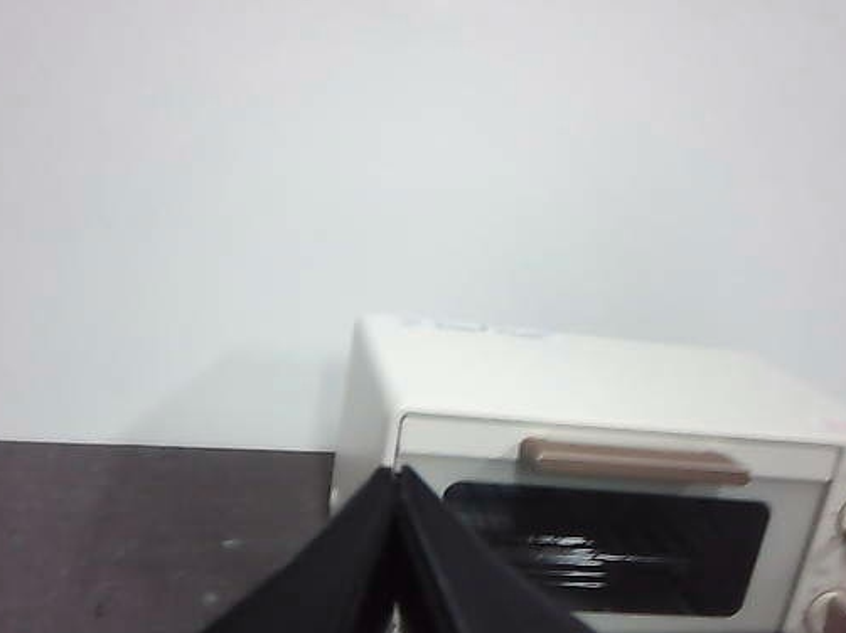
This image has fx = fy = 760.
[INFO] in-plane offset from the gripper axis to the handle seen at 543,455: Right by 8.5 cm, then down by 14.6 cm.
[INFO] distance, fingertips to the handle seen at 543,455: 32.9 cm.
